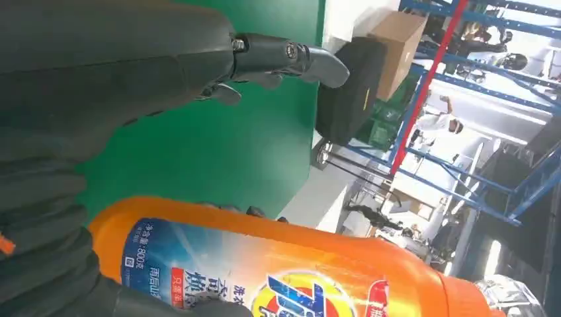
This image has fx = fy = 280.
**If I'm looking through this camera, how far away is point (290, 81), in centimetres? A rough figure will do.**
Roughly 60 centimetres

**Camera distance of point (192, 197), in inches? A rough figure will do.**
Roughly 19 inches

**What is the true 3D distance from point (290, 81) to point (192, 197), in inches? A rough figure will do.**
Roughly 12 inches

